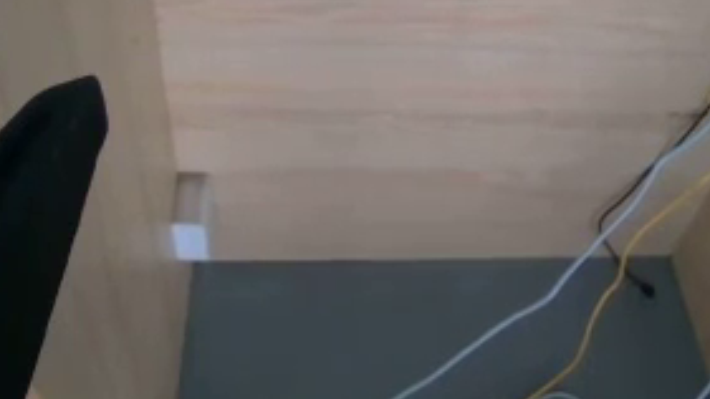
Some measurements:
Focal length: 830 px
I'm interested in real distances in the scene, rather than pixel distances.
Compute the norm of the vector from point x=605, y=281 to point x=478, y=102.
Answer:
42 centimeters.
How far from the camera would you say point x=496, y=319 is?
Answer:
124 centimeters.
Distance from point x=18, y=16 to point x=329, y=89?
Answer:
57 centimeters.
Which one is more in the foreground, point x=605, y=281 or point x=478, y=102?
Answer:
Point x=478, y=102.
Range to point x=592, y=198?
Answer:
120 centimeters.
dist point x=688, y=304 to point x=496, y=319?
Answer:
29 centimeters.
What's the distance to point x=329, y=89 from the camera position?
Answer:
100 centimeters.
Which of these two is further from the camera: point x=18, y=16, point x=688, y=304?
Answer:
Point x=688, y=304.
